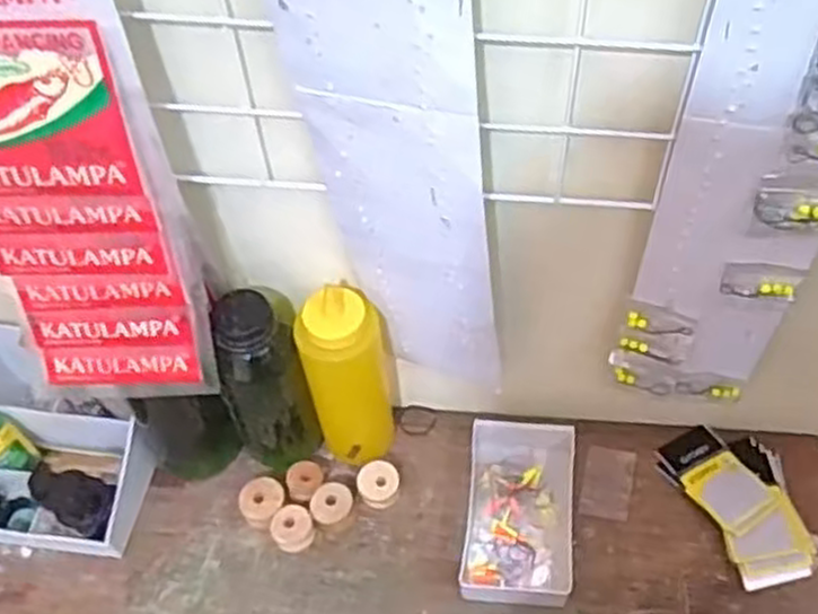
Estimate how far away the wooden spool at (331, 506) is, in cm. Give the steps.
Edges: (308, 503), (353, 503)
True size ~ 3.6 cm
Size in the image = 353 - 308 = 45 px
Focal length ~ 870 px
Distance from the camera = focal length * true size / size in the image = 870 * 3.6 / 45 = 69.6 cm
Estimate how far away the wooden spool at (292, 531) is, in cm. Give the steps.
Edges: (292, 503), (292, 553)
True size ~ 3.9 cm
Size in the image = 553 - 503 = 50 px
Distance from the camera = focal length * true size / size in the image = 870 * 3.9 / 50 = 67.9 cm
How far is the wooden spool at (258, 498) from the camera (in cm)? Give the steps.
Edges: (276, 479), (245, 519)
True size ~ 4.1 cm
Size in the image = sqrt((276 - 245)**2 + (519 - 479)**2) = 51 px
Distance from the camera = focal length * true size / size in the image = 870 * 4.1 / 51 = 69.9 cm
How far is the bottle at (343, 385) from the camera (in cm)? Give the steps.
Edges: (325, 284), (377, 459)
True size ~ 13.9 cm
Size in the image = sqrt((377 - 325)**2 + (459 - 284)**2) = 183 px
Distance from the camera = focal length * true size / size in the image = 870 * 13.9 / 183 = 66.1 cm
